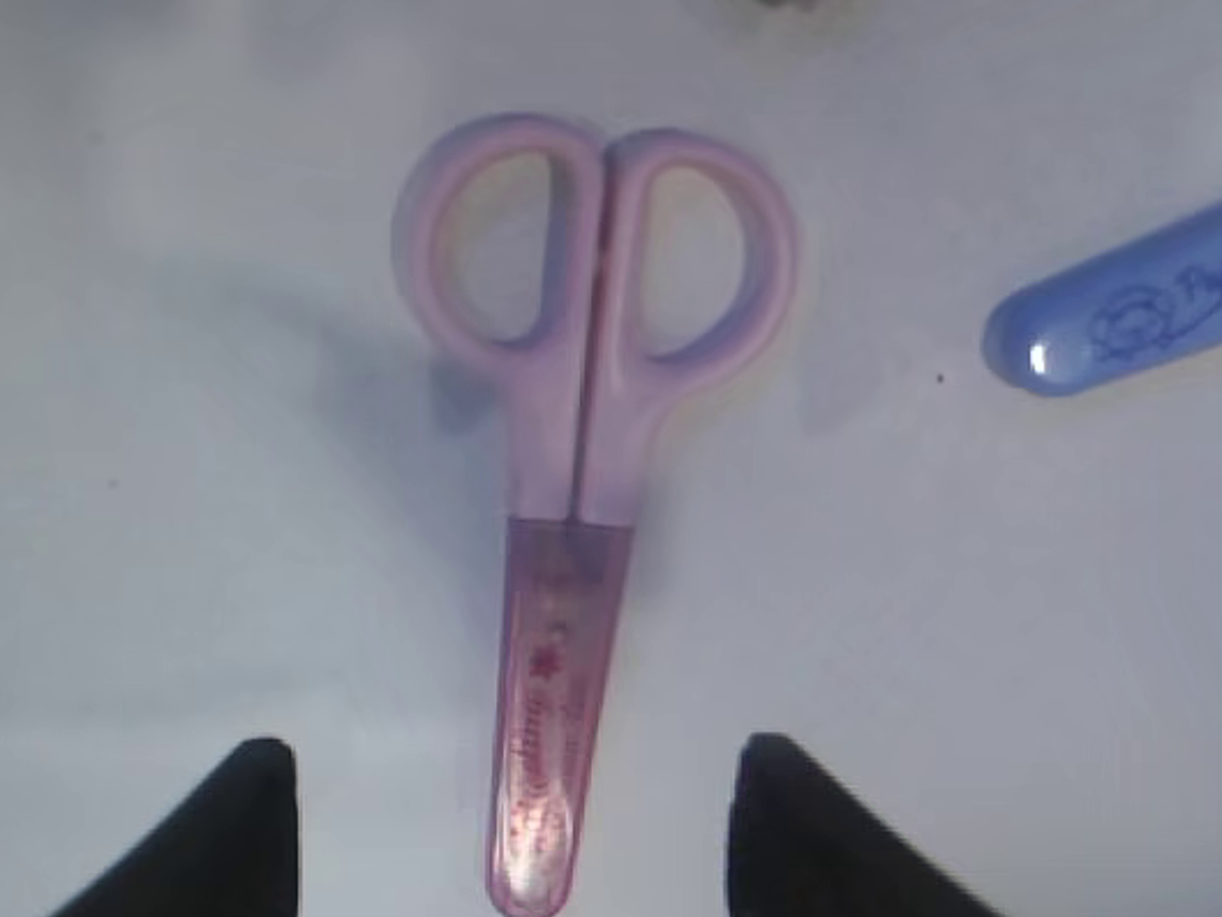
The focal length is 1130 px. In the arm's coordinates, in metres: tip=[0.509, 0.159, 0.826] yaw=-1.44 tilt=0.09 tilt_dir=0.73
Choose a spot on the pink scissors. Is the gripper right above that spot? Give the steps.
Pink scissors: pixel (587, 393)
Where the gripper would land: (531, 641)
Offset right in the picture ≈ 0.008 m
Offset up in the picture ≈ 0.038 m
Picture right, in the arm's axes = (cos(yaw), sin(yaw)) = (cos(-1.44), sin(-1.44)) = (0.130, -0.991)
Picture up, in the arm's axes = (-sin(yaw), cos(yaw)) = (0.991, 0.130)
Move = offset right * picture right + offset up * picture up = 0.008 * (0.130, -0.991) + 0.038 * (0.991, 0.130) = (0.039, -0.003) m
New position = tip + move = (0.509, 0.159) + (0.039, -0.003) = (0.548, 0.156) m
Distance to move = sqrt(0.039^2 + (-0.003)^2) = 0.039 m
Lined up (within 0.02 m)? 0.039 >= 0.02, so no
